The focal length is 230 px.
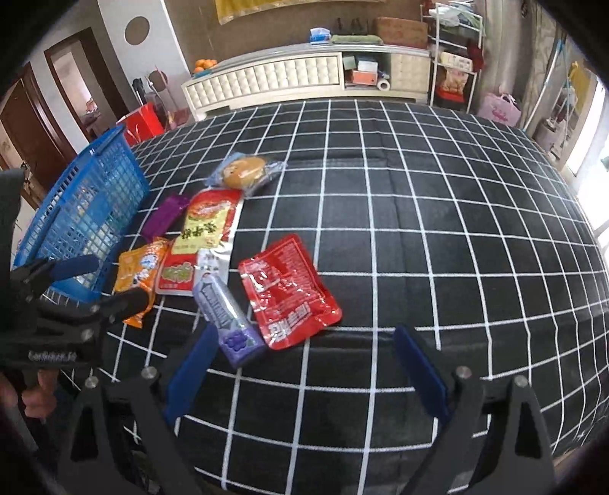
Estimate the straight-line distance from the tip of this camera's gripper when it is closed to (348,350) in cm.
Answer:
4.9

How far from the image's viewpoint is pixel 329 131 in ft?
1.001

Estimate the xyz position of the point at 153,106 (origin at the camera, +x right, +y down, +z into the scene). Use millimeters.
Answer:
(-1268, -1277, 1321)

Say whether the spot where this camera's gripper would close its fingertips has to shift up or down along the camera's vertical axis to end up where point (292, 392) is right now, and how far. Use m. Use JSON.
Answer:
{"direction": "down", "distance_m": 0.057}

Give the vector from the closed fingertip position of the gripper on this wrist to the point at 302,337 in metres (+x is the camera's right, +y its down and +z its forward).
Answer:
(-0.003, 0.020, 0.034)

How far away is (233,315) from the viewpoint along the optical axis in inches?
6.59

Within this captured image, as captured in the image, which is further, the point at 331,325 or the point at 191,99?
the point at 191,99

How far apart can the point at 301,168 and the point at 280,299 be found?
0.536ft

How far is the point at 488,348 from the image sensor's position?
0.134 metres

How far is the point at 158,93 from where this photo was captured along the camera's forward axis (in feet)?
4.362

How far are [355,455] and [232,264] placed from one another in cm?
19.0

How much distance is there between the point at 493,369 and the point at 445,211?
159 mm

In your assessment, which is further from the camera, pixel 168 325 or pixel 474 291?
pixel 168 325

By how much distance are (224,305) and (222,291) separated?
0.042 feet

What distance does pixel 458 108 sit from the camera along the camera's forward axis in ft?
3.439

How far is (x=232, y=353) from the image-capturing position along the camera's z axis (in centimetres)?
15.1

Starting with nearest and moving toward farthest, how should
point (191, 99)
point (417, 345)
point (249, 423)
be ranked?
point (417, 345) → point (249, 423) → point (191, 99)

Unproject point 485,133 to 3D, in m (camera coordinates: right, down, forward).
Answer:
(0.324, -0.227, 0.278)

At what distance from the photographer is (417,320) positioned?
0.522 feet

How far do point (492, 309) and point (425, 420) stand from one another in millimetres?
107

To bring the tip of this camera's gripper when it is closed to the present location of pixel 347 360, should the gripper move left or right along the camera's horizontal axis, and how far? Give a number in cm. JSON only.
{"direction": "right", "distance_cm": 2.8}

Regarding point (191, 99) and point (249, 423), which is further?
point (191, 99)

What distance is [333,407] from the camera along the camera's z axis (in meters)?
0.137

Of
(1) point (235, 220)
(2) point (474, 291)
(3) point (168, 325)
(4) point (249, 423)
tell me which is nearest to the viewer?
(4) point (249, 423)

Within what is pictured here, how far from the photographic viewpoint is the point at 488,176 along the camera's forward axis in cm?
22.5

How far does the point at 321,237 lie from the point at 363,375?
0.401ft

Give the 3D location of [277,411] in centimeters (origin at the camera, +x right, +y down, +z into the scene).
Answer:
(-2.0, 10.7, 14.0)
